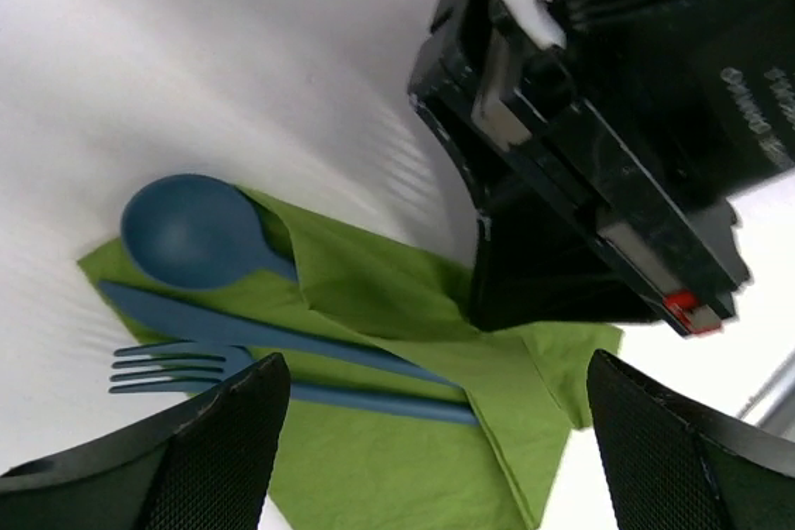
The sideways direction that takes the gripper away from the knife at (175, 319) is right.
As seen in the photo, from the fork at (181, 365) the gripper is off to the right.
